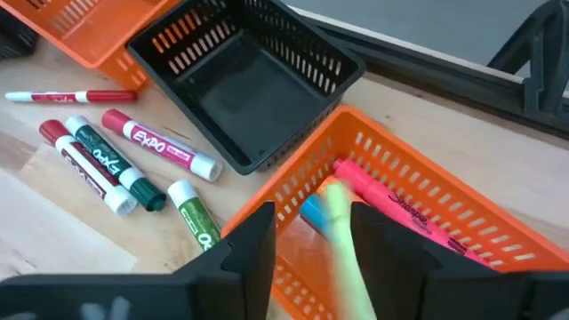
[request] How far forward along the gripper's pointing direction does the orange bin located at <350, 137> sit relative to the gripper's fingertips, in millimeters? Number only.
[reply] 93
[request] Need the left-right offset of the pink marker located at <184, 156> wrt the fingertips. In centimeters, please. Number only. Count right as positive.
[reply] -9.1
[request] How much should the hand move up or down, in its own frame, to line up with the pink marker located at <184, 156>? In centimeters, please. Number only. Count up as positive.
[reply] -2.0
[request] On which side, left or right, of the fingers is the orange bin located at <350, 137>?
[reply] right
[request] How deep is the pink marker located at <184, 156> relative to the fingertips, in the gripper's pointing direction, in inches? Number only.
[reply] 4.7
